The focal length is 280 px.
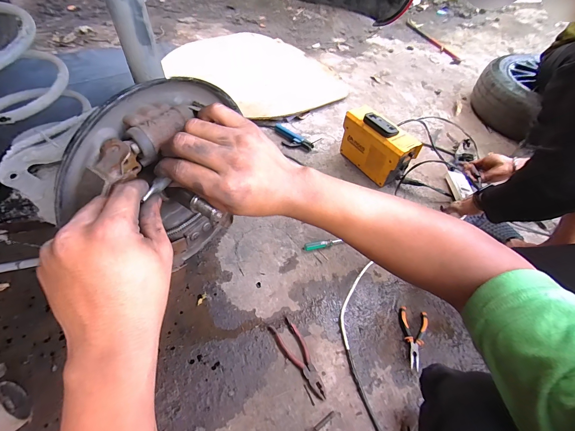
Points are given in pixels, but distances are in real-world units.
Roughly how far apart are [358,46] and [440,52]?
1.748ft

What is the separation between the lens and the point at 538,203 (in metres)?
0.50

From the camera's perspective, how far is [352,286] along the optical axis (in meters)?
0.79

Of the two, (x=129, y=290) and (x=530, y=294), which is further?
(x=530, y=294)

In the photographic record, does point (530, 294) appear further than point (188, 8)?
No

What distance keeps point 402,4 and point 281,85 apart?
3.933 feet

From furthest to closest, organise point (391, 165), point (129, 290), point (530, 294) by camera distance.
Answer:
1. point (391, 165)
2. point (530, 294)
3. point (129, 290)

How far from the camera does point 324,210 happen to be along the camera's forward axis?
11.11 inches

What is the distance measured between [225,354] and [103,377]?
0.54m

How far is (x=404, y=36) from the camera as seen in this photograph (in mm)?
1999

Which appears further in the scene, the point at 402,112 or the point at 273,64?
the point at 273,64

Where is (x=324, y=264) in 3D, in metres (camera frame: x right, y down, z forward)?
(0.110, 0.146, 0.844)

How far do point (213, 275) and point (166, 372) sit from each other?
25.3 cm

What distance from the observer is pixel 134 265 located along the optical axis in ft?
0.60

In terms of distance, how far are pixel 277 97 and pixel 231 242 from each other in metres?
0.84

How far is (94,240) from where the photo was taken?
0.559 ft

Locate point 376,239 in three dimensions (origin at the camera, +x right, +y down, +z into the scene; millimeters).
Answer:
(90, 24, 281)

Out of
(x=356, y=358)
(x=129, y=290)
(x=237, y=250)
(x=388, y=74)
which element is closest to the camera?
(x=129, y=290)

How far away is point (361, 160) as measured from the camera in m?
1.07

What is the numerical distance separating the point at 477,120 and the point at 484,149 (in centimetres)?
16.6

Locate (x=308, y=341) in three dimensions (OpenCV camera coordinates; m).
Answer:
(0.052, 0.315, 0.698)

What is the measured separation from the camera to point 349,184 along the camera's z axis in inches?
11.51

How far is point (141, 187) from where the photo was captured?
224mm
